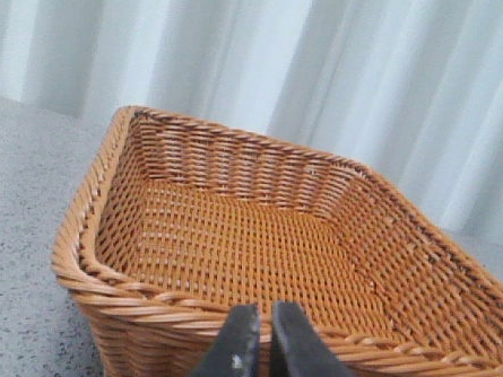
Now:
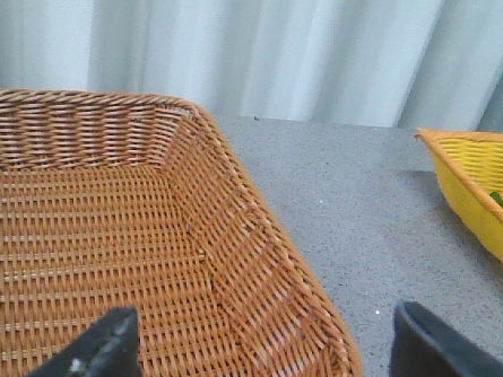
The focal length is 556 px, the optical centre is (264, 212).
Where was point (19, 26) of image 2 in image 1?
[211, 104]
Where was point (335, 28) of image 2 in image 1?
[497, 146]
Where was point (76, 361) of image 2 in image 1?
on the gripper
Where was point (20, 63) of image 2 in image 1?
hidden
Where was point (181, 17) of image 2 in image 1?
[352, 115]
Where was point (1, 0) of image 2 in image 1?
[204, 79]
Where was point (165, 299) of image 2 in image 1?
[339, 309]
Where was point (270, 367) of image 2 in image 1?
out of view
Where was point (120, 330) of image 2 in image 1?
on the gripper
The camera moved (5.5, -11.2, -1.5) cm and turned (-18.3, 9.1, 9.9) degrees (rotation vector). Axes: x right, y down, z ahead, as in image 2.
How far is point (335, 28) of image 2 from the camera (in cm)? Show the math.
Match in image 1: (497, 146)
Lens distortion: small
With the camera's turn undone = (497, 146) rotated by (18.3, -9.1, -9.9) degrees = (386, -74)
Parallax in y = -74 - 28 = -102 px
Pixels from centre = -74 - 212 = -286 px
Depth = (focal length * move down - pixels from centre * move ahead) / parallax = (556 * (-11.2) - (-286) * (-1.5)) / (-102) = (-6227.2 - 429) / (-102) = -6656.2 / (-102) = 65.3 cm
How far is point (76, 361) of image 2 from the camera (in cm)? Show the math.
Match in image 1: it moves with the camera, so can't triangulate
Depth: about 8.5 cm
